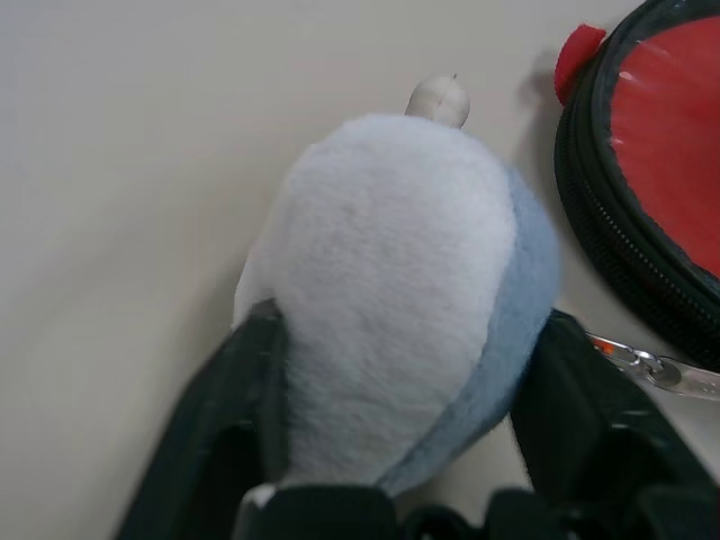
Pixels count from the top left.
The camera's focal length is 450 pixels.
The grey plush pouch at pixel (404, 281) has a depth from the camera of 7.1 cm.
The range from the camera to point (399, 437) is 7.1 cm.
The difference in camera distance, point (569, 69) minus point (579, 392), is 9.2 cm.
distance from point (639, 333) to the grey plush pouch at pixel (404, 281) is roughly 9.3 cm
